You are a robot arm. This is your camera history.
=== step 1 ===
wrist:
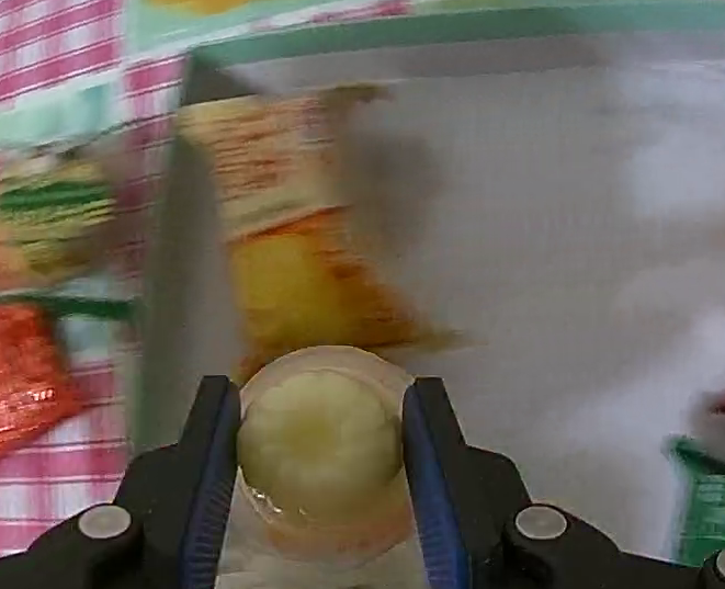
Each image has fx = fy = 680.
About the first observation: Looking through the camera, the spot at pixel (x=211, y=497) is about 9 centimetres away.
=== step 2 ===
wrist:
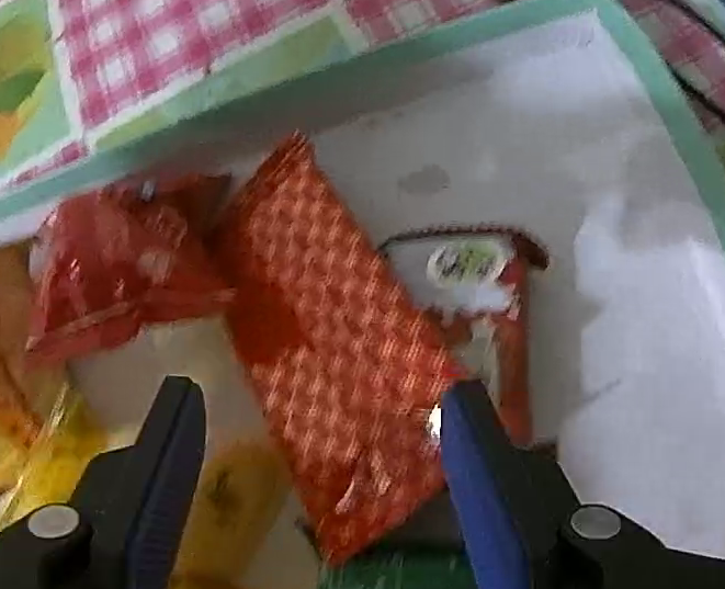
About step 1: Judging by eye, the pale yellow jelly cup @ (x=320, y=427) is 11 centimetres from the camera.
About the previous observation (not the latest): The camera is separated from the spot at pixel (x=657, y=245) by 20 centimetres.
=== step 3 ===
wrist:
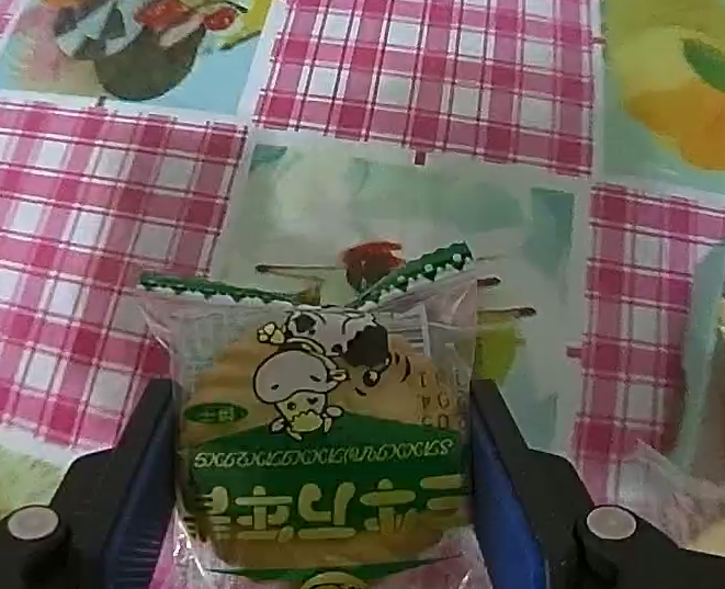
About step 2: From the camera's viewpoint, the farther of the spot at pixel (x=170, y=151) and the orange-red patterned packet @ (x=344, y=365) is the spot at pixel (x=170, y=151).
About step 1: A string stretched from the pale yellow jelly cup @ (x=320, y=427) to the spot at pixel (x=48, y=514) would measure 15 centimetres.
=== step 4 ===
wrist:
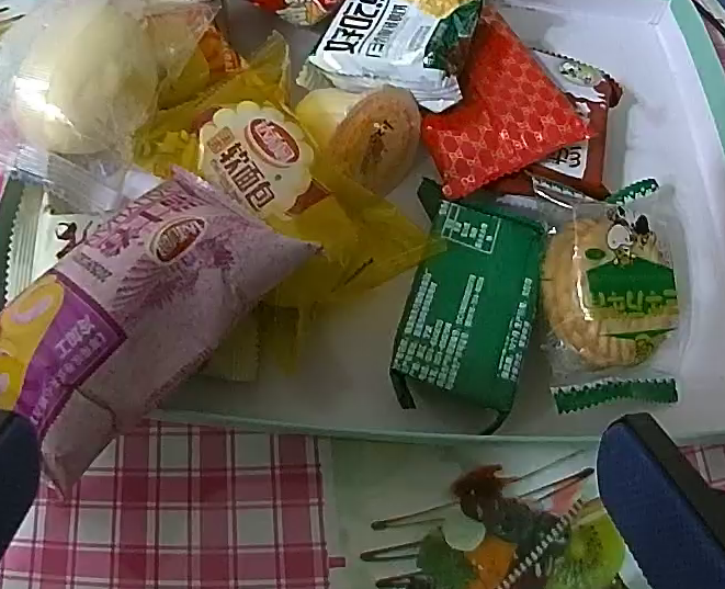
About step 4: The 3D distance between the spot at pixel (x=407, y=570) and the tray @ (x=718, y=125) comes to 23 centimetres.
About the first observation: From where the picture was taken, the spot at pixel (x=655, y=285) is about 20 centimetres away.
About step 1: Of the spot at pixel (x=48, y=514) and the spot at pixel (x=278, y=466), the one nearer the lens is the spot at pixel (x=278, y=466).
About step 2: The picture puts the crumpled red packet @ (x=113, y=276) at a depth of 19 centimetres.
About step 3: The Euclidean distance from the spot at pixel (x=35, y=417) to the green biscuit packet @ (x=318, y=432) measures 14 centimetres.
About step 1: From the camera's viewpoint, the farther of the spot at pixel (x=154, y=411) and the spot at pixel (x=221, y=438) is the spot at pixel (x=154, y=411).
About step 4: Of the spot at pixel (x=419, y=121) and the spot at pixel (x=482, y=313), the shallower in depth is the spot at pixel (x=482, y=313).
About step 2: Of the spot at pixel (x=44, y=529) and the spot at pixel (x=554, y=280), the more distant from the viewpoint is the spot at pixel (x=554, y=280).
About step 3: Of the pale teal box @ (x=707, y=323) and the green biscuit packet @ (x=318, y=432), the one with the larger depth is the pale teal box.
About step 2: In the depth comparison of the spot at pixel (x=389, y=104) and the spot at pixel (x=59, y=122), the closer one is the spot at pixel (x=389, y=104).
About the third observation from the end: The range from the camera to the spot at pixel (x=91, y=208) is 19 centimetres.
